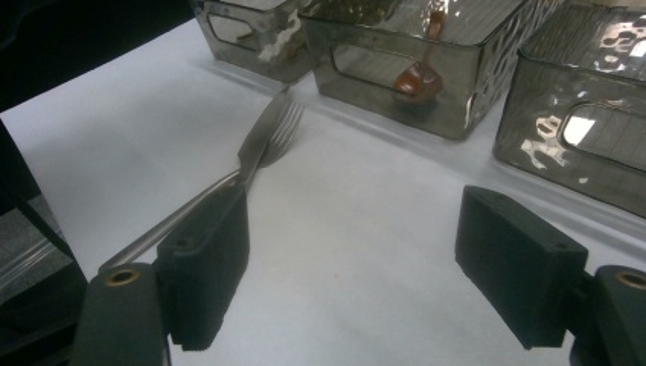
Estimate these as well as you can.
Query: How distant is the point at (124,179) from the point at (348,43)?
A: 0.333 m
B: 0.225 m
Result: B: 0.225 m
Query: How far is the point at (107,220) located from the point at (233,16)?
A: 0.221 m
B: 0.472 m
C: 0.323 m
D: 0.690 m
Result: A: 0.221 m
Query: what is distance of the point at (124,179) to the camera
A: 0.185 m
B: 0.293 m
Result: B: 0.293 m
